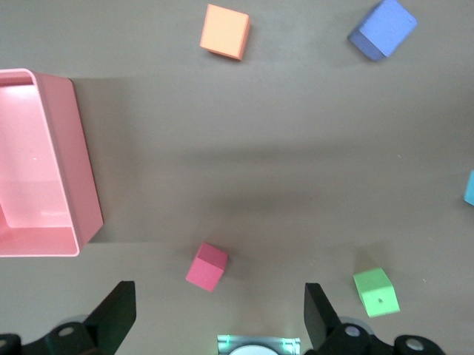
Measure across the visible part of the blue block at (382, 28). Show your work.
Physical size ~ 6.4 cm
Edge pixels: (367, 15), (399, 44)
Size in pixels = sqrt((399 - 367)**2 + (44 - 15)**2) = 43 px
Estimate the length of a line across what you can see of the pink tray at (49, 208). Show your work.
Physical size ~ 32.3 cm
Edge pixels: (51, 75), (51, 255)
Size in pixels = 255 - 75 = 180 px
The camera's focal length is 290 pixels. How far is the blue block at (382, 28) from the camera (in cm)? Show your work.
Distance = focal length * physical size / size in pixels = 290 * 6.4 / 43 = 43.2 cm
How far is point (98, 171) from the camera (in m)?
0.58
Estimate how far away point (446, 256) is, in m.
0.57
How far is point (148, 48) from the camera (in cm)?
49.9
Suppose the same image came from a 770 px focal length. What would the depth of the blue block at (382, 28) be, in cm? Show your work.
Distance = focal length * physical size / size in pixels = 770 * 6.4 / 43 = 114.6 cm
